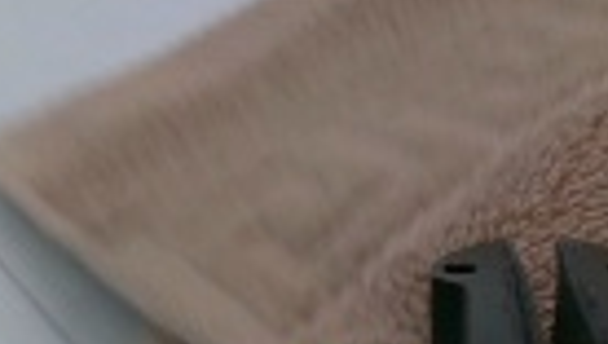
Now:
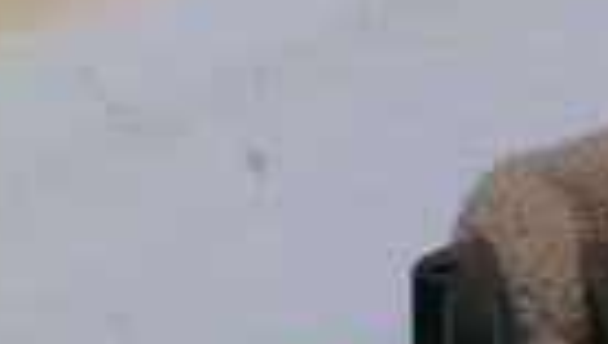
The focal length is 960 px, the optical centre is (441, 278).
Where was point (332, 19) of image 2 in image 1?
out of view
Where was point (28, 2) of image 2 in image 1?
out of view
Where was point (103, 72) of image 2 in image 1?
out of view
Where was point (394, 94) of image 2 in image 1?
out of view
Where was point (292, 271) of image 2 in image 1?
out of view
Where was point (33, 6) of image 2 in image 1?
out of view
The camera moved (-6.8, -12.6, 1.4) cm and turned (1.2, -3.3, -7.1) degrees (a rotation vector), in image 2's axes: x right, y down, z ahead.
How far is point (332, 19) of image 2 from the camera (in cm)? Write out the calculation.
Same point in image 1: out of view, so can't triangulate
Depth ~ 29.7 cm
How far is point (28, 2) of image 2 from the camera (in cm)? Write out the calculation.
Same point in image 1: out of view, so can't triangulate
Depth ~ 29.9 cm
